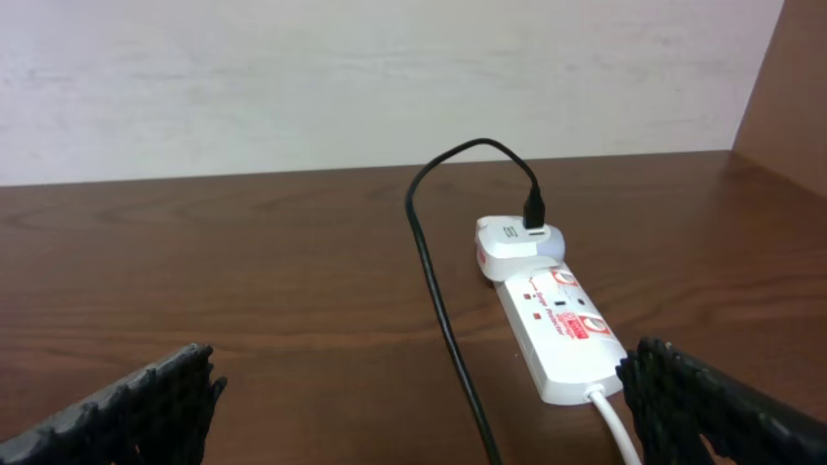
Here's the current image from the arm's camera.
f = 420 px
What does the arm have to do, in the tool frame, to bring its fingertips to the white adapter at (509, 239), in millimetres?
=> Right by 80 mm; down by 78 mm; forward by 238 mm
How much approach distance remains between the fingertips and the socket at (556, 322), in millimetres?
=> 176 mm
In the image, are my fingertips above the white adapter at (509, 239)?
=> No
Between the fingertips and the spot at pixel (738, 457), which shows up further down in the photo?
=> The spot at pixel (738, 457)
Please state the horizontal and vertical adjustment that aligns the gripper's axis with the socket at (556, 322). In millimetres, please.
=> Right by 105 mm; down by 114 mm
